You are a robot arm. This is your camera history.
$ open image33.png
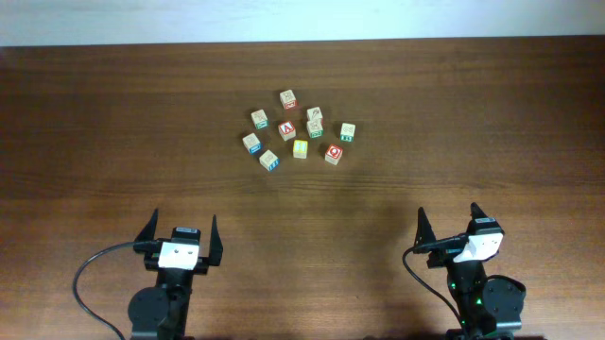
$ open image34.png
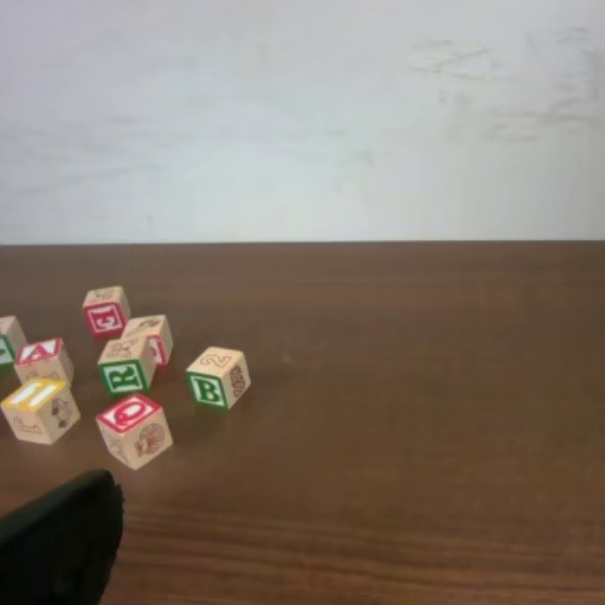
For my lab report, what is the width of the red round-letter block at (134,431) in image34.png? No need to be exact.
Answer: 4 cm
